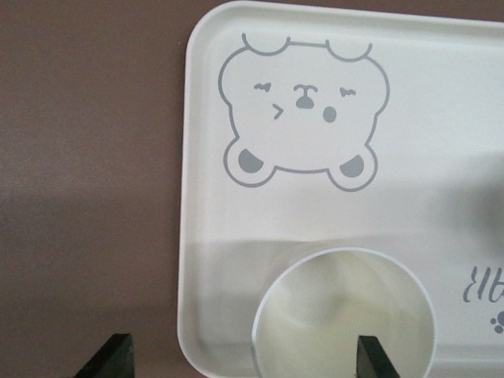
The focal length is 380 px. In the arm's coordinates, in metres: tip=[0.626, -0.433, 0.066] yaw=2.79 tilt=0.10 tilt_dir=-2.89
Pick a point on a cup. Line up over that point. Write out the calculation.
Cup: at (340, 294)
Spot straight below the gripper: (243, 310)
Offset right in the image ~ 0.060 m
Offset up in the image ~ 0.007 m
Image right, in the arm's axes = (cos(yaw), sin(yaw)) = (cos(2.79), sin(2.79)) = (-0.939, 0.344)
Image up, in the arm's axes = (-sin(yaw), cos(yaw)) = (-0.344, -0.939)
Move = offset right * image right + offset up * image up = 0.060 * (-0.939, 0.344) + 0.007 * (-0.344, -0.939) = (-0.059, 0.014) m
New position = tip + move = (0.626, -0.433) + (-0.059, 0.014) = (0.567, -0.419) m
Distance to move = sqrt((-0.059)**2 + 0.014**2) = 0.061 m
Already lined up (within 0.02 m)? 0.061 >= 0.02, so no
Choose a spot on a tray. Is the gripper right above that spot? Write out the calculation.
Tray: at (399, 135)
Spot straight below the gripper: (243, 310)
Offset right in the image ~ 0.099 m
Offset up in the image ~ 0.105 m
Image right, in the arm's axes = (cos(yaw), sin(yaw)) = (cos(2.79), sin(2.79)) = (-0.939, 0.344)
Image up, in the arm's axes = (-sin(yaw), cos(yaw)) = (-0.344, -0.939)
Move = offset right * image right + offset up * image up = 0.099 * (-0.939, 0.344) + 0.105 * (-0.344, -0.939) = (-0.129, -0.065) m
New position = tip + move = (0.626, -0.433) + (-0.129, -0.065) = (0.497, -0.498) m
Distance to move = sqrt((-0.129)**2 + (-0.065)**2) = 0.144 m
Lined up (within 0.02 m)? 0.144 >= 0.02, so no
